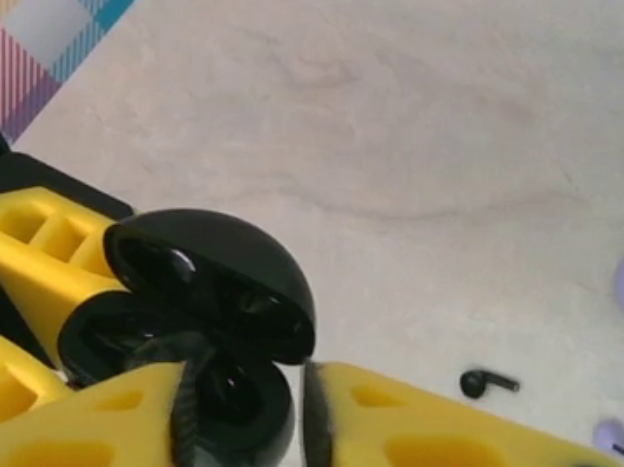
The separation between the fingertips and the lid near (x=203, y=263) measures 3.6cm.
The sideways and vertical offset from the gripper's axis to the lavender earbud near (x=614, y=434) is 20.2cm right and 23.2cm down.
Along the gripper's pointing direction, the small black earbud near (x=474, y=380) lies ahead of the fingertips by 23.7cm.
The forward distance from the fingertips along the gripper's pointing direction to the lavender earbud near (x=614, y=434) is 19.1cm.
Relative to my fingers, the small black earbud near (x=474, y=380) is on my right.
